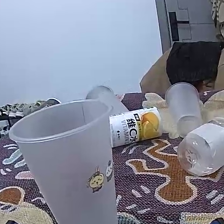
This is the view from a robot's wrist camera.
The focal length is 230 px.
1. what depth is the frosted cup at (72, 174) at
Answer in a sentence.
The range from the camera to the frosted cup at (72, 174) is 167 mm.
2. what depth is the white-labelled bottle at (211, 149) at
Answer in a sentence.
The range from the camera to the white-labelled bottle at (211, 149) is 299 mm.
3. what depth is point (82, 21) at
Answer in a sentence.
The range from the camera to point (82, 21) is 1885 mm.
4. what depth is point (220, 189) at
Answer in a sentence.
The range from the camera to point (220, 189) is 285 mm.
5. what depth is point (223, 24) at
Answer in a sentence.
The range from the camera to point (223, 24) is 1501 mm.
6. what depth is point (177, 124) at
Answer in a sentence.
The range from the camera to point (177, 124) is 446 mm.
